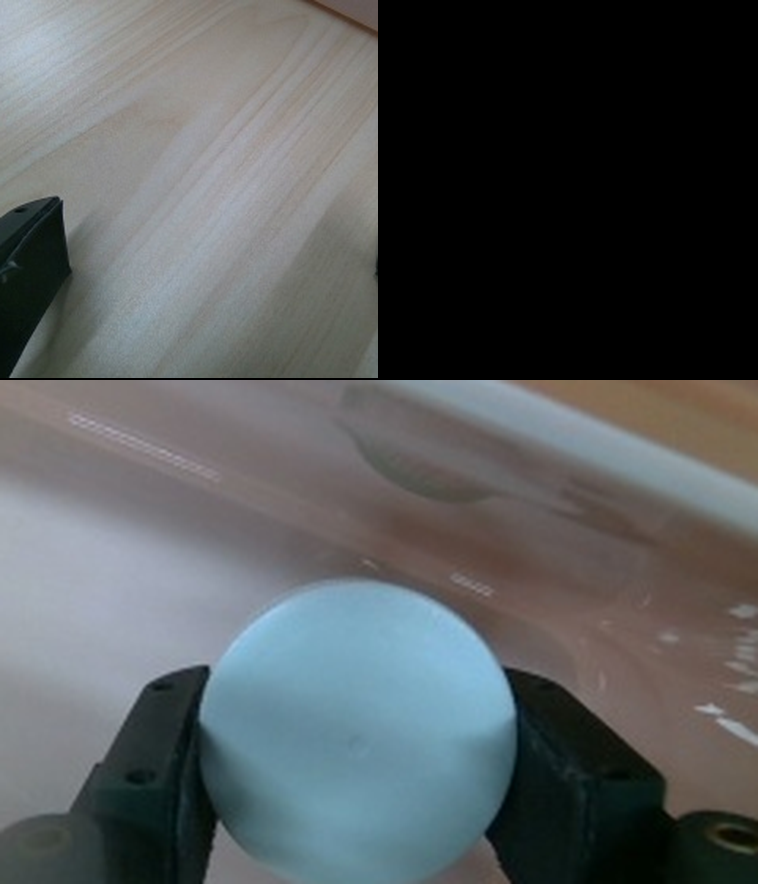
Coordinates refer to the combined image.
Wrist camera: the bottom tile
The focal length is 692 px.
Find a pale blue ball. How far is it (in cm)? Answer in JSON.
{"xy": [356, 736], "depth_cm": 8.7}
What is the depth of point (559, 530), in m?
0.162
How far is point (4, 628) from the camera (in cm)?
17.8
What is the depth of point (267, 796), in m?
0.088
